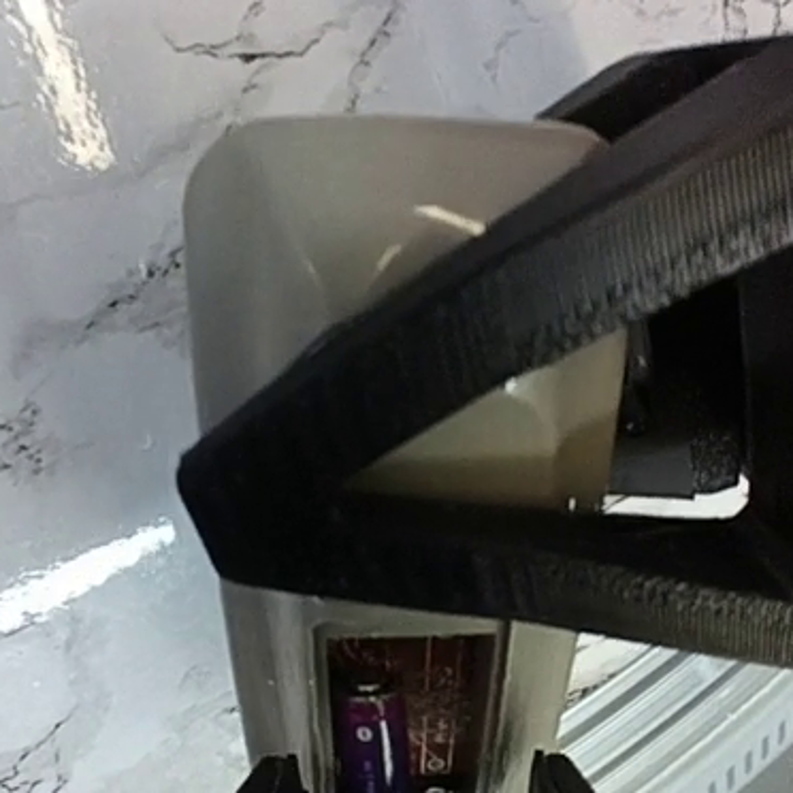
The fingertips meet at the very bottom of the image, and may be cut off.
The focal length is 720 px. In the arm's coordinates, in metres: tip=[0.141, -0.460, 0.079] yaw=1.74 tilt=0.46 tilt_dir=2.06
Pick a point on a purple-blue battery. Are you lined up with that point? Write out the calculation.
Purple-blue battery: pixel (374, 721)
Where the gripper would land: (415, 789)
Offset right in the image ≈ -0.005 m
Offset up in the image ≈ 0.013 m
Image right, in the arm's axes = (cos(yaw), sin(yaw)) = (cos(1.74), sin(1.74)) = (-0.168, 0.986)
Image up, in the arm's axes = (-sin(yaw), cos(yaw)) = (-0.986, -0.168)
Move = offset right × image right + offset up × image up = -0.005 × (-0.168, 0.986) + 0.013 × (-0.986, -0.168) = (-0.012, -0.007) m
Target = tip + move = (0.141, -0.460) + (-0.012, -0.007) = (0.129, -0.467) m
Length of the move = √((-0.012)² + (-0.007)²) = 0.014 m
Lined up (within 0.02 m)? 0.014 < 0.02, so yes
